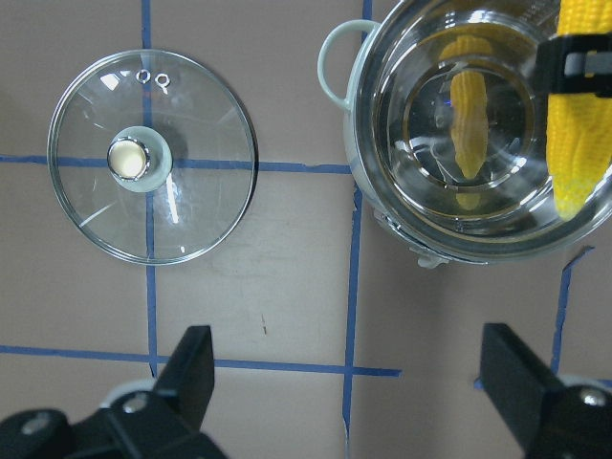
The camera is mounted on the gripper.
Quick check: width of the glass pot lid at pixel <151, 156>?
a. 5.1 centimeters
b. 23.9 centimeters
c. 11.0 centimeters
b. 23.9 centimeters

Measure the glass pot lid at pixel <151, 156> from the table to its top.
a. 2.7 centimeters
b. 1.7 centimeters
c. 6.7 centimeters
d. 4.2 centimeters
c. 6.7 centimeters

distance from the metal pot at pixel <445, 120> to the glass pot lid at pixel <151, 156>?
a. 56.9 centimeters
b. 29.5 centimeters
b. 29.5 centimeters

